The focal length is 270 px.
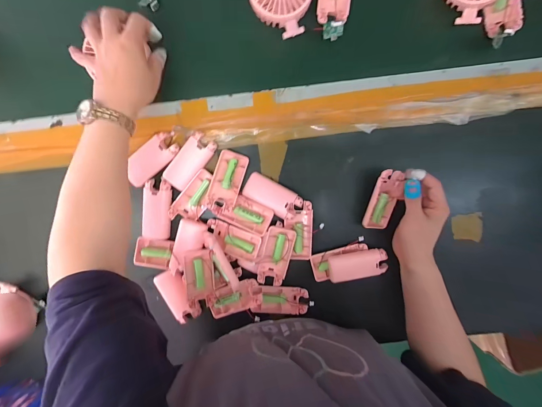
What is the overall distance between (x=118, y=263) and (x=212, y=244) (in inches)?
4.77

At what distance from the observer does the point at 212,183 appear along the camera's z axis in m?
0.422

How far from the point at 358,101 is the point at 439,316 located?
0.328 metres

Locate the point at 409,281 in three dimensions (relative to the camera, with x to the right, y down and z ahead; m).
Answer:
(0.206, 0.116, 0.401)

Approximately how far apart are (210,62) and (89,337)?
1.751ft

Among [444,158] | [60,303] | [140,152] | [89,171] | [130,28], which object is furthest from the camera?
[444,158]

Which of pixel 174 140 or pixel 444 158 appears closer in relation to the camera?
pixel 174 140

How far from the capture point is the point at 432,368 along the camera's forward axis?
377mm

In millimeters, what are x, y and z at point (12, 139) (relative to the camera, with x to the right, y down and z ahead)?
(-401, -100, 418)

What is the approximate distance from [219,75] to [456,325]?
62.0 centimetres

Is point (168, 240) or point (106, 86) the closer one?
point (106, 86)

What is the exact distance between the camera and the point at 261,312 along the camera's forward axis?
1.467 feet

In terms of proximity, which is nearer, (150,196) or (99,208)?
(99,208)

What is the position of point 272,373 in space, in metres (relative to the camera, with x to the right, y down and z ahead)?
(0.002, 0.170, 0.269)

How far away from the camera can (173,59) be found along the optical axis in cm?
54.9

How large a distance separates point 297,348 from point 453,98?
1.377ft

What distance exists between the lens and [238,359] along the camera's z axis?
282mm

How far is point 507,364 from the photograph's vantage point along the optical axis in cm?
86.4

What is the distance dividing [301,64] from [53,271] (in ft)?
1.839

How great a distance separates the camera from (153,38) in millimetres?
378

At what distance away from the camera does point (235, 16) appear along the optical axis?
0.532m

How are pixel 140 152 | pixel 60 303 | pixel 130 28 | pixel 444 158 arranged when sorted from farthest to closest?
pixel 444 158 → pixel 140 152 → pixel 130 28 → pixel 60 303

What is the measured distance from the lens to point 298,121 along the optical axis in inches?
16.58
